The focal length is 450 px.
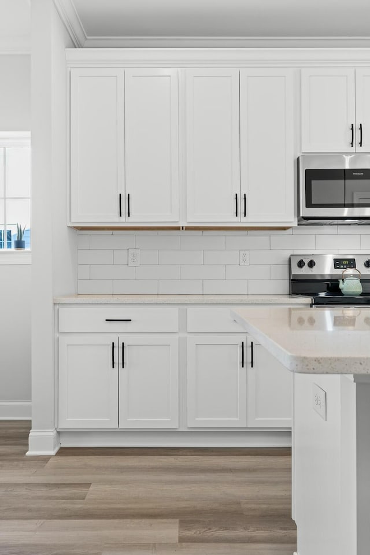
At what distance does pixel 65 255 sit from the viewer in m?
3.02

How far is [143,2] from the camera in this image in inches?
113

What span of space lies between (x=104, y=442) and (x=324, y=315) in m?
1.97

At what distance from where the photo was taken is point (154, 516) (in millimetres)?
1958

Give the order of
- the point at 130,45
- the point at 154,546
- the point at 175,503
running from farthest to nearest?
1. the point at 130,45
2. the point at 175,503
3. the point at 154,546

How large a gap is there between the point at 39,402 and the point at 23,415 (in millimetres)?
796

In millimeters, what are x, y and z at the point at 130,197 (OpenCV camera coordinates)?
(-366, -542, 3025)

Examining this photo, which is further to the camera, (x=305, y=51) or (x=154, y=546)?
(x=305, y=51)

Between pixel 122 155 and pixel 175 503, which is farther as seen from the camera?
pixel 122 155

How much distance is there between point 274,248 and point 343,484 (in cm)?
251

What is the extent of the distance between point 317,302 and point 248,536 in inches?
56.4

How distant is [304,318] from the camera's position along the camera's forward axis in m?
1.26

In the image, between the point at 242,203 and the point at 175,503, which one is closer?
the point at 175,503

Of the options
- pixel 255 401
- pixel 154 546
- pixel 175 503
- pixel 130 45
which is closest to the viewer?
pixel 154 546

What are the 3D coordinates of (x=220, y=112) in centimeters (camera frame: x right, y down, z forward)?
(24, -111, 301)

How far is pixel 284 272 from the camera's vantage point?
3.40 metres

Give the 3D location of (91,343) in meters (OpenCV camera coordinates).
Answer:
(-0.58, 0.41, 2.78)

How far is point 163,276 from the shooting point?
3395mm

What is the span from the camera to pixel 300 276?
10.9 feet

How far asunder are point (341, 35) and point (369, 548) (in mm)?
3418

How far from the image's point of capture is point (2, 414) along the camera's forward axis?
3379 millimetres

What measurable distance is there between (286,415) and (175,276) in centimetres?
127

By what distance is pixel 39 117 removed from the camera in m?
2.69
